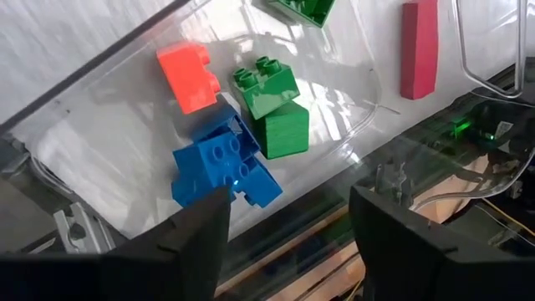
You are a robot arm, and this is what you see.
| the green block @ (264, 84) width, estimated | 3.3 cm |
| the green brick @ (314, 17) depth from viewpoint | 15.5 cm |
